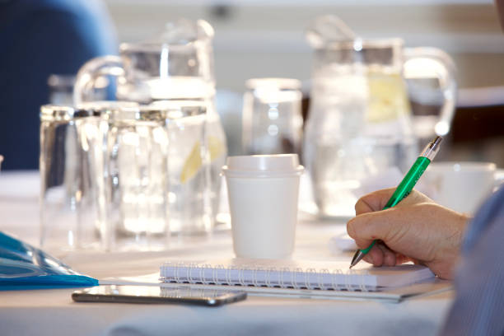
Do you know how wide the small glass tumbler seen at (69, 179) is, in centimetres? Use a full sentence.
Answer:
The span of the small glass tumbler seen at (69, 179) from edge to edge is 5.4 centimeters.
I'm about to grab the green pen seen at (406, 186). How wide is it, in centimetres? Use a full sentence.
Answer:
A gripper closing on the green pen seen at (406, 186) needs an opening of about 1.2 centimeters.
How long does the smartphone seen at (157, 295) measure from end to end, in centimetres? Use a full sentence.
Answer:
Measured along its longest side, the smartphone seen at (157, 295) is about 13.4 centimeters.
What is the distance between the camera and the smartphone seen at (157, 295), in centimetres? Use a full sentence.
Answer:
Measured from the camera, the smartphone seen at (157, 295) is 87.4 centimeters away.
how long the small glass tumbler seen at (69, 179) in real life
Report lengths in centimetres. Use a full sentence.
Answer:
In real life, the small glass tumbler seen at (69, 179) is about 14.4 centimeters long.
If I set the green pen seen at (406, 186) beside the spiral notebook seen at (293, 276), which one is bigger? Use a full sentence.
Answer:
For the green pen seen at (406, 186) versus the spiral notebook seen at (293, 276), the larger object is the spiral notebook.
Find the distance between the white paper cup seen at (263, 203) and the green pen seen at (406, 186). Report lengths in centimetres. Use a full sentence.
Answer:
The distance separating the white paper cup seen at (263, 203) and the green pen seen at (406, 186) is roughly 14.5 centimeters.
